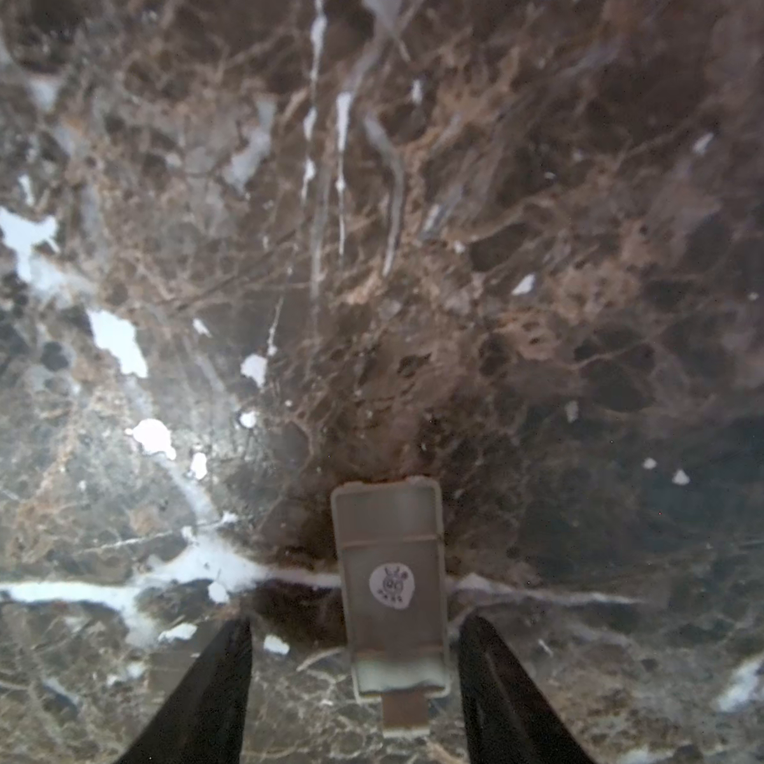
(1) up/down in my cam frame to face the small beige cover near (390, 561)
Solution: Up.
